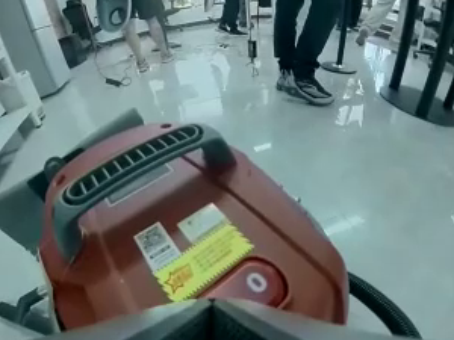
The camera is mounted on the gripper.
I need the length of the yellow label at [203, 262]. ~5.9 cm
4 cm of clearance, enough for the yellow label at [203, 262]? Yes
What depth does the camera see the yellow label at [203, 262] at? ~13.6 cm
